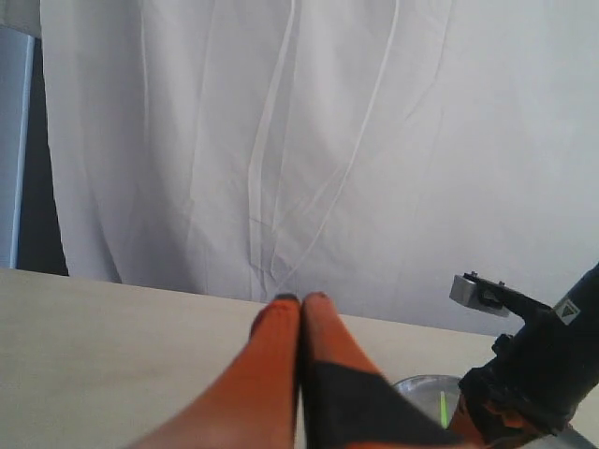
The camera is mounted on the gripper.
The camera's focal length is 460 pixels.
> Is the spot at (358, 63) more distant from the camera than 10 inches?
Yes
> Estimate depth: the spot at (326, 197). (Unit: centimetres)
Approximately 75.2 centimetres
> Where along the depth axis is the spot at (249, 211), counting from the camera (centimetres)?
Approximately 74.8 centimetres
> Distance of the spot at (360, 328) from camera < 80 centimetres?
Yes
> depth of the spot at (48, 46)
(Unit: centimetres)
Approximately 68.5 centimetres
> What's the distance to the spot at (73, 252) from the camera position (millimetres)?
Approximately 733 millimetres
